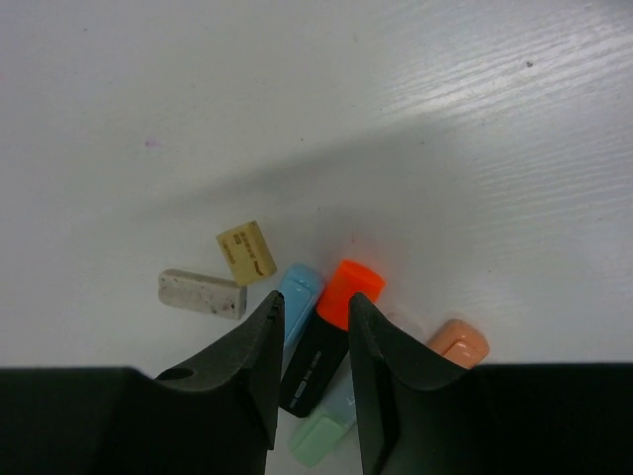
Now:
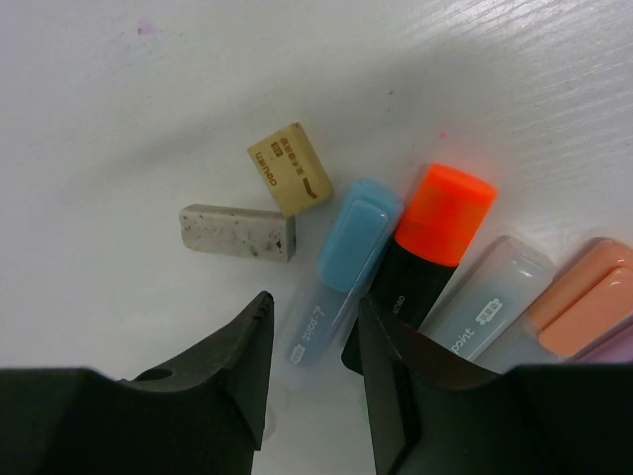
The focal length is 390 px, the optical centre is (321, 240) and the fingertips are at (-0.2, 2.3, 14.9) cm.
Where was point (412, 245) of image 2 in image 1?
[328, 316]
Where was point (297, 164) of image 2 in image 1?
[250, 251]
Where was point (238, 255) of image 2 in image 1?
[201, 312]
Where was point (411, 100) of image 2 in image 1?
[332, 215]
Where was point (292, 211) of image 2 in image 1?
[244, 282]
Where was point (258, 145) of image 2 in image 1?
[224, 235]
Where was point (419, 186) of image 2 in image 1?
[334, 273]
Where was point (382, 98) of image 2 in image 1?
[313, 211]
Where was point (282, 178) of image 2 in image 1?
[239, 259]
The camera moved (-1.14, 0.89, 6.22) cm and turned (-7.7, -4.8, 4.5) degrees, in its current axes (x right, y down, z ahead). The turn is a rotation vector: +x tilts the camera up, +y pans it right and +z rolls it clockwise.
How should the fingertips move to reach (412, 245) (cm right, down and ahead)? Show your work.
Match in image 1: (328, 316)
Lens distortion: small
Corrected for the turn = (328, 316) rotated by (7.7, 4.8, -4.5) degrees = (364, 261)
Disparity in x = 364 - 412 = -48 px
Pixels from centre = 364 - 321 = 43 px
Depth = (focal length * move right - pixels from centre * move ahead) / disparity = (390 * (-1.14) - 43 * 6.22) / (-48) = (-444.6 - 267.46) / (-48) = -712.06 / (-48) = 14.8 cm
Right of the camera = (x - centre x) * depth / focal length = (412 - 321) * 14.8 / 390 = 3.5 cm
Down from the camera = (y - centre y) * depth / focal length = (245 - 240) * 14.8 / 390 = 0.2 cm
Offset = (right, down, depth) - fingertips = (3.5, 0.2, 14.8) - (-0.2, 2.3, 14.9) = (3.7, -2.1, -0.1) cm
Is that point where the fingertips would close? maybe
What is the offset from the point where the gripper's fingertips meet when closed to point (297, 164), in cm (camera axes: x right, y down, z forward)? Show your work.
Match in image 1: (250, 251)
Lens distortion: small
Corrected for the turn = (250, 251) rotated by (7.7, 4.8, -4.5) degrees = (282, 203)
Disparity in y = 203 - 164 = 39 px
Pixels from centre = 203 - 240 = -37 px
Depth = (focal length * move down - pixels from centre * move ahead) / disparity = (390 * 0.89 - (-37) * 6.22) / 39 = (347.1 - (-230.14)) / 39 = 577.24 / 39 = 14.8 cm
Right of the camera = (x - centre x) * depth / focal length = (297 - 321) * 14.8 / 390 = -0.9 cm
Down from the camera = (y - centre y) * depth / focal length = (164 - 240) * 14.8 / 390 = -2.9 cm
Offset = (right, down, depth) - fingertips = (-0.9, -2.9, 14.8) - (-0.2, 2.3, 14.9) = (-0.7, -5.2, -0.1) cm
Is that point where the fingertips would close? no
